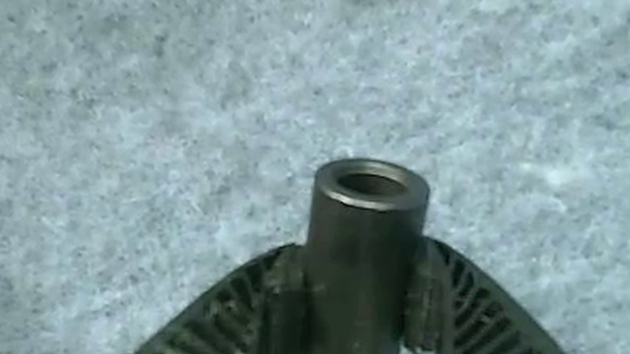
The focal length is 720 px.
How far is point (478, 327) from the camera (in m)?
0.10
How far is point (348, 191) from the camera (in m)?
0.11
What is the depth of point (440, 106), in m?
0.15
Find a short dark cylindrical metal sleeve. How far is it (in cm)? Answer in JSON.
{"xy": [369, 205], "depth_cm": 10.7}
